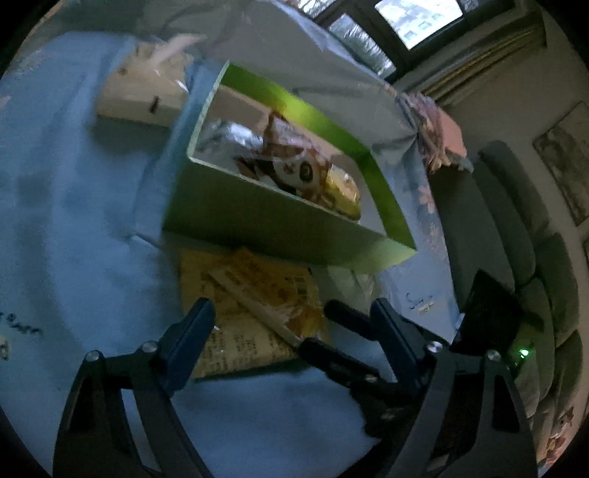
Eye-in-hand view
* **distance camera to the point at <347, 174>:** 29 cm
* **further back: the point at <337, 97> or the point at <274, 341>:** the point at <337, 97>
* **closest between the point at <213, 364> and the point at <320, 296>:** the point at <213, 364>
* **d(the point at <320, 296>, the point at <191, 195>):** 15 cm
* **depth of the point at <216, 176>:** 11 cm
